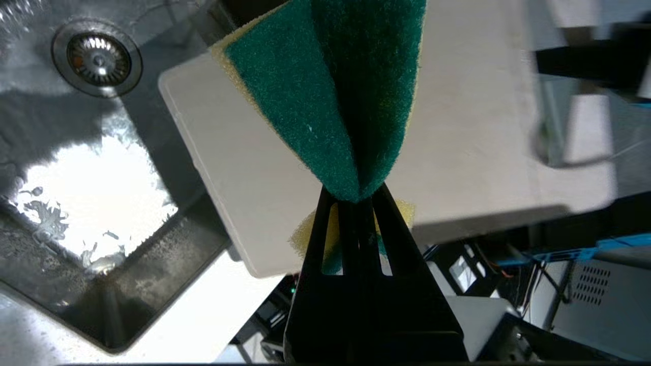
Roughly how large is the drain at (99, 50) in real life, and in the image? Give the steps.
Physical size ≈ 11.5 cm
Endpoints: (82, 91), (111, 25)
Size in pixels = √((111 - 82)² + (91 - 25)²) = 72 px
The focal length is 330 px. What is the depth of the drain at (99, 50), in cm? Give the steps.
Depth = focal length × physical size / size in pixels = 330 × 11.5 / 72 = 52.7 cm
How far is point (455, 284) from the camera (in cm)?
64.4
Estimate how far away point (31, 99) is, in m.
0.47
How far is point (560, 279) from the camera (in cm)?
114.0
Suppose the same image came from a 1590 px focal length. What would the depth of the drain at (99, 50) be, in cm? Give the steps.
Depth = focal length × physical size / size in pixels = 1590 × 11.5 / 72 = 254.0 cm
